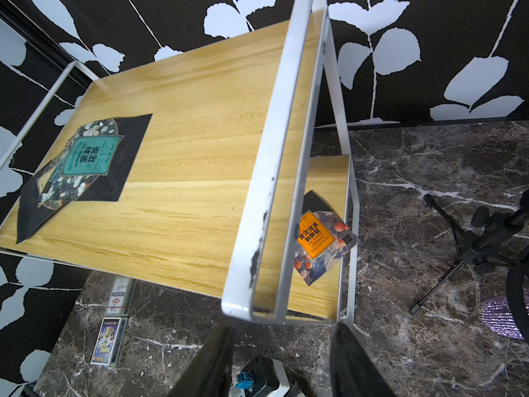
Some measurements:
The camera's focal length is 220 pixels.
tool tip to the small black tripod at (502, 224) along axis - 13.0 centimetres
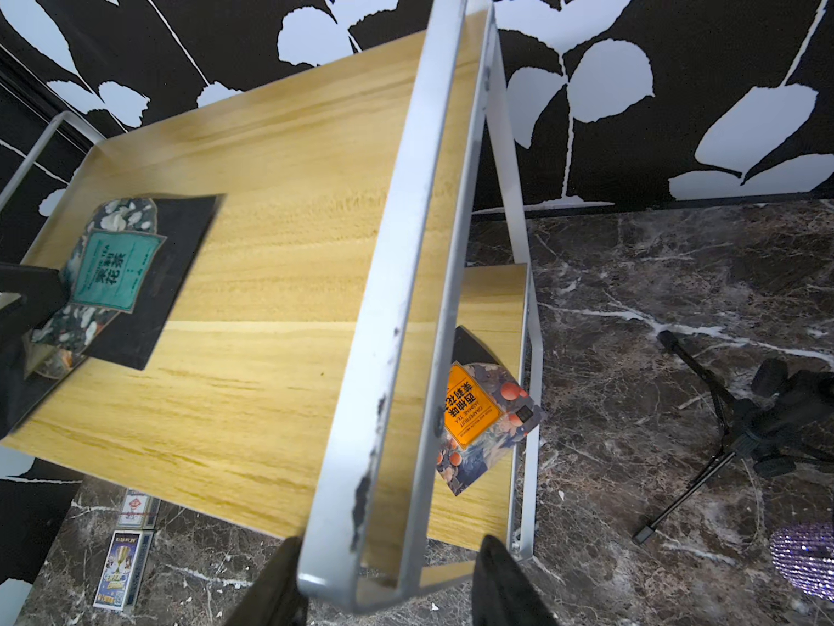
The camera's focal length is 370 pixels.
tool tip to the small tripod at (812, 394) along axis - 10.8 centimetres
